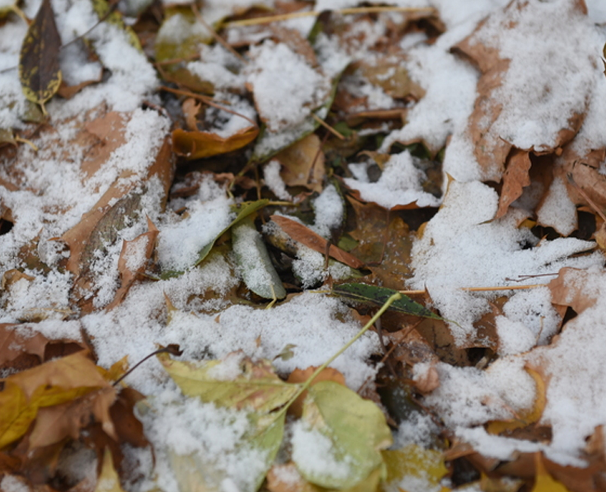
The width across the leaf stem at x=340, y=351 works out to 0.2 centimeters.
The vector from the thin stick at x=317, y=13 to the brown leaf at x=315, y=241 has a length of 16.8 centimeters.
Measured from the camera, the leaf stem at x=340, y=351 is 24.6 centimeters away.
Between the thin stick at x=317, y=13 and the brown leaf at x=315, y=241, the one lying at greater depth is the thin stick.
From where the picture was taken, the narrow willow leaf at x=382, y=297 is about 27.2 centimeters away.
